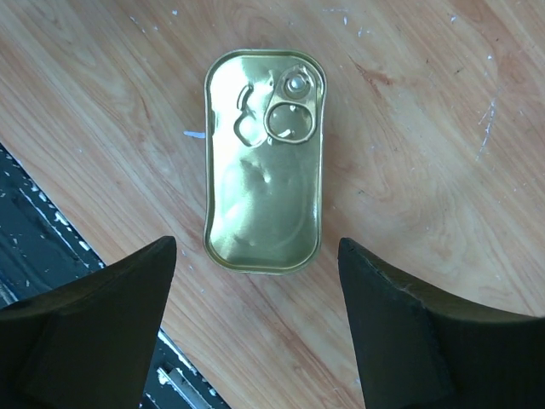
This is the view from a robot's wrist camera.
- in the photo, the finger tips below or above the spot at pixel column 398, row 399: Above.
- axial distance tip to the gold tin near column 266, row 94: 5.1 centimeters.
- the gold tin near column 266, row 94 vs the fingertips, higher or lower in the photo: Higher.
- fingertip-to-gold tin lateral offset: Right: 0.5 centimeters.
